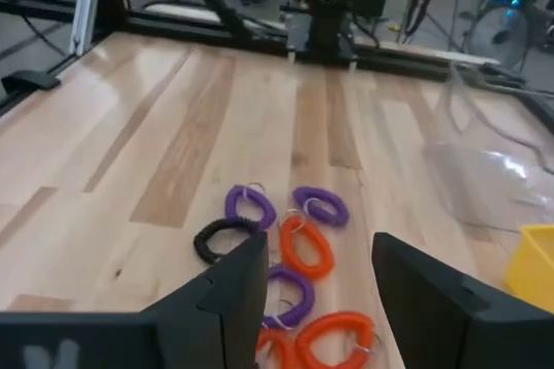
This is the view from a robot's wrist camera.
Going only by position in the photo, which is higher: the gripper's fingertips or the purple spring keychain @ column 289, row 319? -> In the photo, the gripper's fingertips appear higher than the purple spring keychain @ column 289, row 319.
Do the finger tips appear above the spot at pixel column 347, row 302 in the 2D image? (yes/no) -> Yes.
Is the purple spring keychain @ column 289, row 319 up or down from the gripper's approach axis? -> It's down in the gripper's frame.
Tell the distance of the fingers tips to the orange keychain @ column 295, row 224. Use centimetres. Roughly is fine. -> I'd put it at 19 centimetres.
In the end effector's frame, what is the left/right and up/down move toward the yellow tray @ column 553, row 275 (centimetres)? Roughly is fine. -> You'd move 18 centimetres to the right and 9 centimetres down.
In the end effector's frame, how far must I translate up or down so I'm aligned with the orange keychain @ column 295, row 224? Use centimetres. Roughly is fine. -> The gripper should go 8 centimetres down.
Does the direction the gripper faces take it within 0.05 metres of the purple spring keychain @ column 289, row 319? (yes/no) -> No.
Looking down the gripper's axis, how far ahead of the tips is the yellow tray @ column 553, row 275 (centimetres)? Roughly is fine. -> The yellow tray @ column 553, row 275 is 10 centimetres ahead.
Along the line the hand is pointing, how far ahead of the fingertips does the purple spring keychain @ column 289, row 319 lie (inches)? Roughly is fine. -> The purple spring keychain @ column 289, row 319 is 4 inches ahead.
